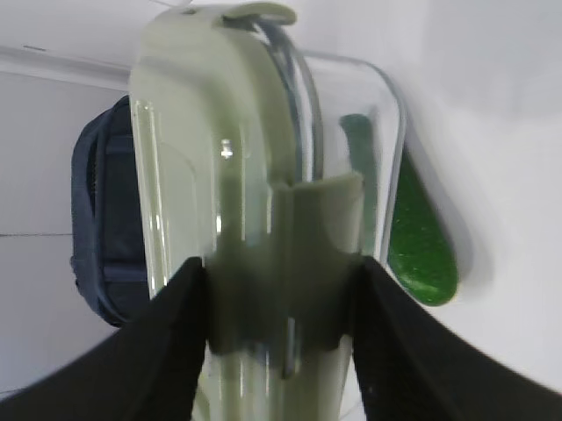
Q1. depth of the lunch box @ 255,220
A1. 3.6 inches

Q2. How far back from the lens is the spot at pixel 111,224?
A2. 14.6 inches

Q3. Which is nearer in depth, the spot at pixel 30,374 or the spot at pixel 293,317?
A3. The spot at pixel 293,317

Q4. Checking: how far is the spot at pixel 43,92 from my camera right now?
A4. 41.7 inches

Q5. Estimate depth: the spot at pixel 455,258.
A5. 11.9 inches

Q6. From the camera, how far is the spot at pixel 491,351?
A6. 11.0 inches

Q7. Depth estimate for the spot at pixel 479,158, please.
A7. 11.4 inches

